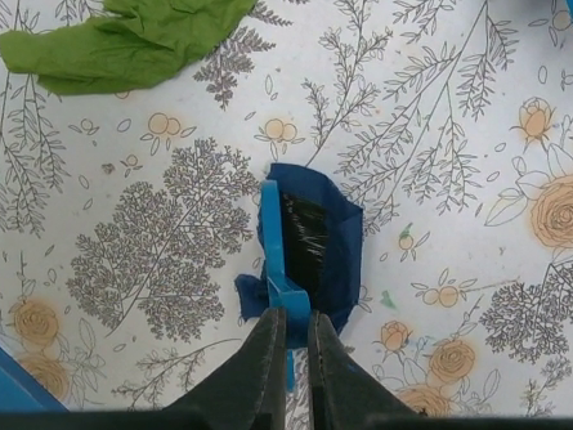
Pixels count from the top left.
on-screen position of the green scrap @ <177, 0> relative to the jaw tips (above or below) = above
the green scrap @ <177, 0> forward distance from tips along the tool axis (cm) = 15.7
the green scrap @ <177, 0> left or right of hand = left
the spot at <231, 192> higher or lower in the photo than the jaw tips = higher
